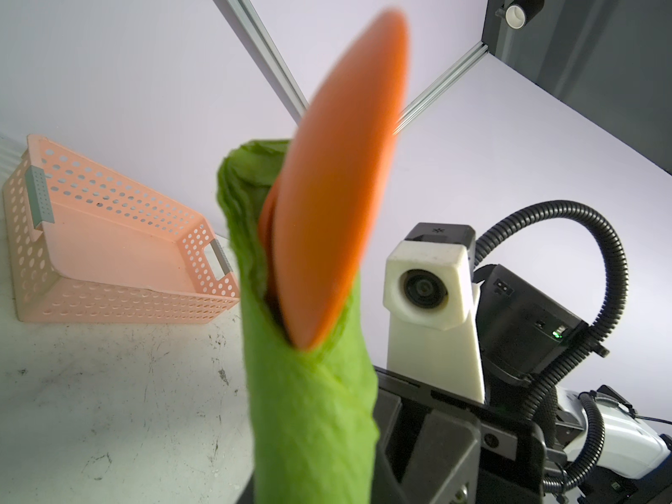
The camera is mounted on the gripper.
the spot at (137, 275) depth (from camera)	17.2 in
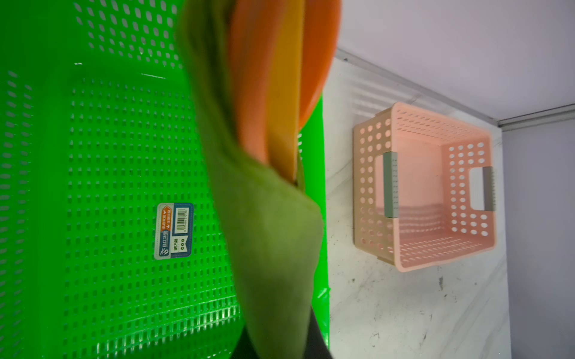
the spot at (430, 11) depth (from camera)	11.1 in
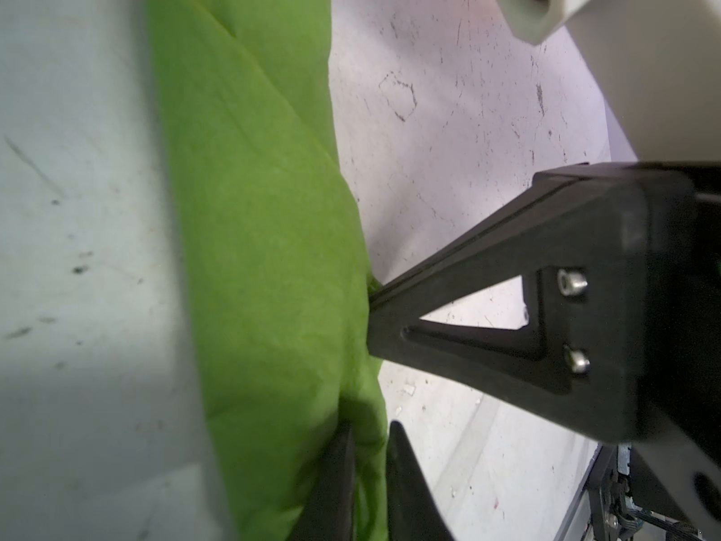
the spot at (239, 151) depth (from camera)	2.8 in
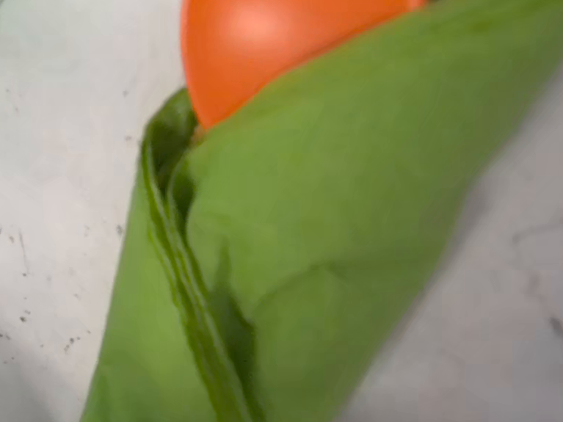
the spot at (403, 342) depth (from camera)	3.8 in
